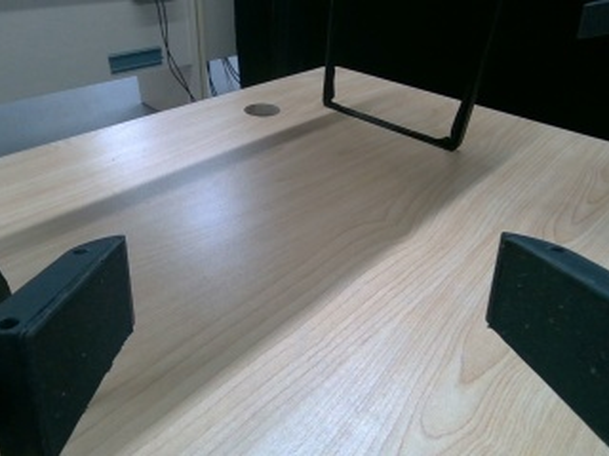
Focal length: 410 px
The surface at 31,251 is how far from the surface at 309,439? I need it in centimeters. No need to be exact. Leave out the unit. 32
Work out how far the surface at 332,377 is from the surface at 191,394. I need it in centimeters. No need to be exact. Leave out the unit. 10
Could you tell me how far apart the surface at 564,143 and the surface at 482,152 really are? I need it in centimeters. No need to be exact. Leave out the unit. 16
